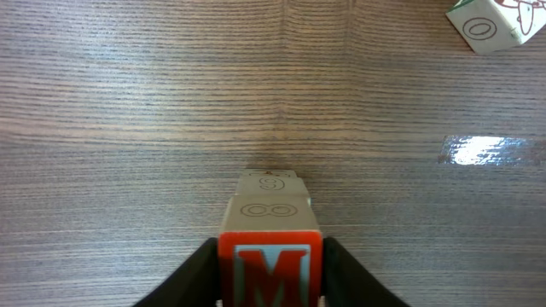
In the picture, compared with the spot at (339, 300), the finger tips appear higher.
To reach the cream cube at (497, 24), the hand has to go right.
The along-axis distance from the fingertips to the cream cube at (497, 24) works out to 7 cm.
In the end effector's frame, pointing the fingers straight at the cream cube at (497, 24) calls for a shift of 11 cm right and 7 cm up.
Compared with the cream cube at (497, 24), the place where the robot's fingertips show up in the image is lower.
